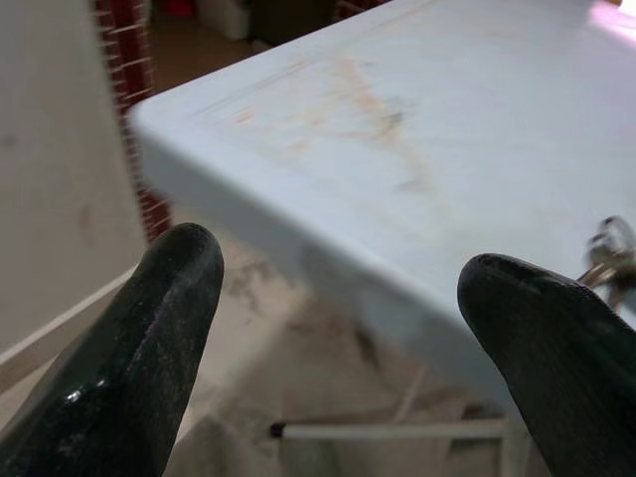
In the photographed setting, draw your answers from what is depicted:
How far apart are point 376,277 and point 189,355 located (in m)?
0.12

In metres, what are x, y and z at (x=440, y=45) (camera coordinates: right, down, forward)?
(0.118, -0.193, 0.392)

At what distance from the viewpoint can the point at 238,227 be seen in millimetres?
225

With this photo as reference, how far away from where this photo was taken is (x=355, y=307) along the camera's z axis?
20.6 centimetres

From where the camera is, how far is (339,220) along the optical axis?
7.64 inches

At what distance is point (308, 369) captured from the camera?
2.829ft

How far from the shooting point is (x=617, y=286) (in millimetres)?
192

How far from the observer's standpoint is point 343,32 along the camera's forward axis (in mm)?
364

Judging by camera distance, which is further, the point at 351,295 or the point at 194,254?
the point at 351,295

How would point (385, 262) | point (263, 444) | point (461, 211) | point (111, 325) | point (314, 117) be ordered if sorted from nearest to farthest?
1. point (111, 325)
2. point (385, 262)
3. point (461, 211)
4. point (314, 117)
5. point (263, 444)

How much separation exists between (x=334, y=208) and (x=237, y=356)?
73.4cm

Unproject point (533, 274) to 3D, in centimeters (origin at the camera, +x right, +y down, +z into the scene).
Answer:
(4.3, 0.7, 8.0)

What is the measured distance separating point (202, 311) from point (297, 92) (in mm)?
219

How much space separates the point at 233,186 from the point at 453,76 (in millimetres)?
240

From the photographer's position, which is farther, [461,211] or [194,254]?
[461,211]

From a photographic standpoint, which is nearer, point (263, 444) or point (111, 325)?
point (111, 325)

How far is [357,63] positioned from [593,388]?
31.2cm

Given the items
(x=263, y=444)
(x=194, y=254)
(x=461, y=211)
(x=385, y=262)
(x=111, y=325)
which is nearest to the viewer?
(x=111, y=325)

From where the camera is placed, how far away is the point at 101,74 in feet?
1.95

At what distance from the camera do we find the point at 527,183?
0.25 metres

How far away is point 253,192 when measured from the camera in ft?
0.67

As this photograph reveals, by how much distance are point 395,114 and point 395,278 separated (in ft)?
0.46

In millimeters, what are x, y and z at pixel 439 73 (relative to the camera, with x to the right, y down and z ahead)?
(102, -144, 343)
